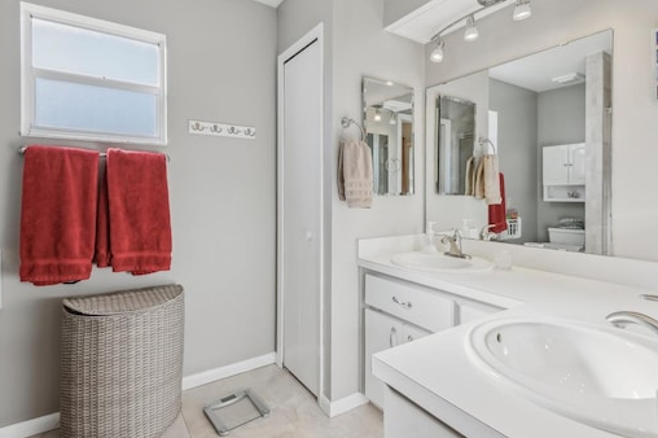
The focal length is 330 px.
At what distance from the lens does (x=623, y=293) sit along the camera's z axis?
1.28 m

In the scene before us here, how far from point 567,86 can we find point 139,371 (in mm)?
2434

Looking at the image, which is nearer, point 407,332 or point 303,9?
point 407,332

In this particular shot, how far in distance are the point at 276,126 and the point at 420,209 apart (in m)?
1.17

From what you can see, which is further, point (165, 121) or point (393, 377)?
point (165, 121)

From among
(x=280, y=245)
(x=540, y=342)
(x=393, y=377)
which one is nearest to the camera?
(x=393, y=377)

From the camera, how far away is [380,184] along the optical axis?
2033mm

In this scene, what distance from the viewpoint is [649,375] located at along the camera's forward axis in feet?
2.50

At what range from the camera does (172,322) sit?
5.75 ft

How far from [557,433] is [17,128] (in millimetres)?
2313

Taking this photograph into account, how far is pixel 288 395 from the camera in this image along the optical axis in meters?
2.07

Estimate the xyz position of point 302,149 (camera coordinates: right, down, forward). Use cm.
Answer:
(-17, -44, 210)

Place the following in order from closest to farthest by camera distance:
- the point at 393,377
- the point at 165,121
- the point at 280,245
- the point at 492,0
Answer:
the point at 393,377, the point at 492,0, the point at 165,121, the point at 280,245

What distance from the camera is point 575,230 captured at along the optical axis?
156cm

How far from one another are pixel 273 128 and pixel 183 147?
65cm

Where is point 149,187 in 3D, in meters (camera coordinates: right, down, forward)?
(-1.01, -0.18, 1.82)

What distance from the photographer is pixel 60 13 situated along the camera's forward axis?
167 cm

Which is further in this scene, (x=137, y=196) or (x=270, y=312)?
(x=270, y=312)

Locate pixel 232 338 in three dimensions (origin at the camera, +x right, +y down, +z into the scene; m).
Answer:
(-0.66, 0.81, 2.29)

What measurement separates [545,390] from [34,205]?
207 cm

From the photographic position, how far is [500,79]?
1820 mm

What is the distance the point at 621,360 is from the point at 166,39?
8.13 ft

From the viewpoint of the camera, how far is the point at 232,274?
227 cm
